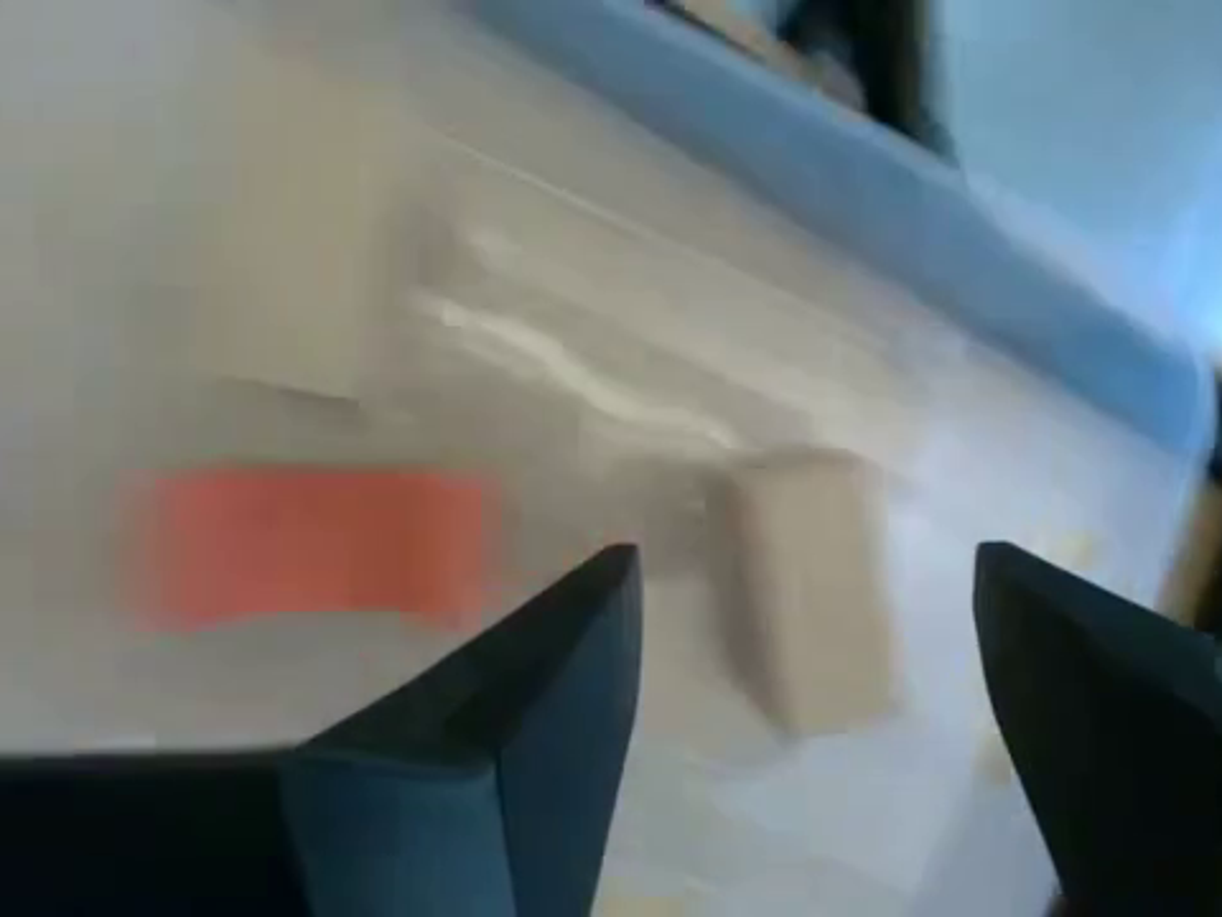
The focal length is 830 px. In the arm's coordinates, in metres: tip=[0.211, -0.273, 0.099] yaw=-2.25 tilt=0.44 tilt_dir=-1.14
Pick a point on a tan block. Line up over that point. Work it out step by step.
Tan block: at (818, 612)
Going straight down, the gripper lands at: (686, 542)
Error right in the image ≈ 0.028 m
Error up in the image ≈ -0.015 m
Image right, in the arm's axes = (cos(yaw), sin(yaw)) = (cos(-2.25), sin(-2.25)) = (-0.628, -0.778)
Image up, in the arm's axes = (-sin(yaw), cos(yaw)) = (0.778, -0.628)
Move = error right × image right + error up × image up = 0.028 × (-0.628, -0.778) + (-0.015) × (0.778, -0.628) = (-0.029, -0.012) m
Goal = tip + move = (0.211, -0.273) + (-0.029, -0.012) = (0.182, -0.285) m
Length of the move = √((-0.029)² + (-0.012)²) = 0.031 m
Already lined up (within 0.02 m)? 0.031 ≥ 0.02, so no
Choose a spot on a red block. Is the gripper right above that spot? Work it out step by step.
Red block: at (306, 541)
Going straight down, the gripper lands at: (686, 542)
Error right in the image ≈ -0.082 m
Error up in the image ≈ 0.003 m
Image right, in the arm's axes = (cos(yaw), sin(yaw)) = (cos(-2.25), sin(-2.25)) = (-0.628, -0.778)
Image up, in the arm's axes = (-sin(yaw), cos(yaw)) = (0.778, -0.628)
Move = error right × image right + error up × image up = -0.082 × (-0.628, -0.778) + 0.003 × (0.778, -0.628) = (0.054, 0.062) m
Goal = tip + move = (0.211, -0.273) + (0.054, 0.062) = (0.265, -0.211) m
Length of the move = √(0.054² + 0.062²) = 0.082 m
Lined up (within 0.02 m)? 0.082 ≥ 0.02, so no
